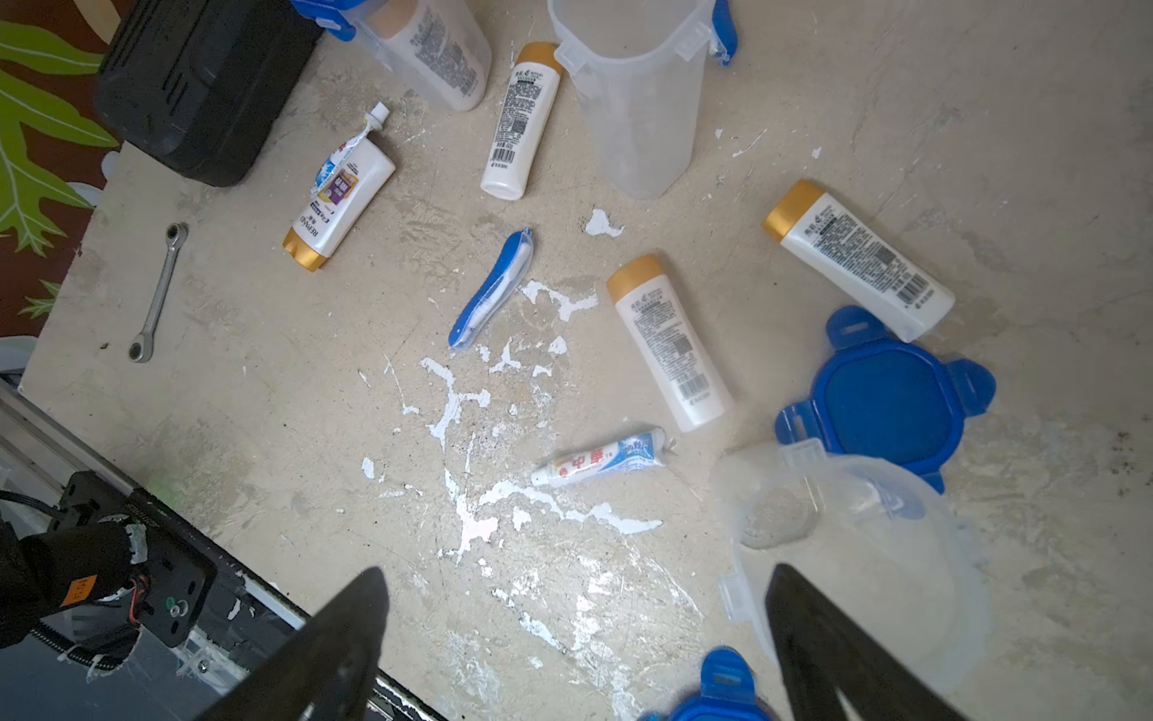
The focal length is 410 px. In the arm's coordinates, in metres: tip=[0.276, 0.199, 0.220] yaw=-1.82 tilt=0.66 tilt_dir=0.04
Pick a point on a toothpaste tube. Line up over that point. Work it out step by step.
Toothpaste tube: at (634, 454)
Going straight down, the gripper lands at: (636, 482)
Gap right in the image ~ -0.001 m
Gap up in the image ~ 0.019 m
Image right, in the arm's axes = (cos(yaw), sin(yaw)) = (cos(-1.82), sin(-1.82)) = (-0.247, -0.969)
Image up, in the arm's axes = (-sin(yaw), cos(yaw)) = (0.969, -0.247)
Move = gap right * image right + gap up * image up = -0.001 * (-0.247, -0.969) + 0.019 * (0.969, -0.247) = (0.019, -0.004) m
New position = tip + move = (0.276, 0.199) + (0.019, -0.004) = (0.295, 0.195) m
Length of the move = sqrt(0.019**2 + (-0.004)**2) = 0.019 m
Lined up before the move (within 0.02 m)? 0.019 < 0.02, so yes
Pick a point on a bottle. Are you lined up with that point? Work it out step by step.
Bottle: at (811, 223)
Going straight down, the gripper lands at: (636, 482)
Gap right in the image ~ 0.120 m
Gap up in the image ~ 0.163 m
Image right, in the arm's axes = (cos(yaw), sin(yaw)) = (cos(-1.82), sin(-1.82)) = (-0.247, -0.969)
Image up, in the arm's axes = (-sin(yaw), cos(yaw)) = (0.969, -0.247)
Move = gap right * image right + gap up * image up = 0.120 * (-0.247, -0.969) + 0.163 * (0.969, -0.247) = (0.128, -0.157) m
New position = tip + move = (0.276, 0.199) + (0.128, -0.157) = (0.404, 0.042) m
Length of the move = sqrt(0.128**2 + (-0.157)**2) = 0.203 m
Lined up (within 0.02 m)? 0.203 >= 0.02, so no
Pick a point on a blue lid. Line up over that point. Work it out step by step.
Blue lid: at (890, 404)
Going straight down, the gripper lands at: (636, 482)
Gap right in the image ~ 0.165 m
Gap up in the image ~ 0.052 m
Image right, in the arm's axes = (cos(yaw), sin(yaw)) = (cos(-1.82), sin(-1.82)) = (-0.247, -0.969)
Image up, in the arm's axes = (-sin(yaw), cos(yaw)) = (0.969, -0.247)
Move = gap right * image right + gap up * image up = 0.165 * (-0.247, -0.969) + 0.052 * (0.969, -0.247) = (0.010, -0.173) m
New position = tip + move = (0.276, 0.199) + (0.010, -0.173) = (0.286, 0.026) m
Length of the move = sqrt(0.010**2 + (-0.173)**2) = 0.173 m
Lined up before the move (within 0.02 m)? 0.173 >= 0.02, so no
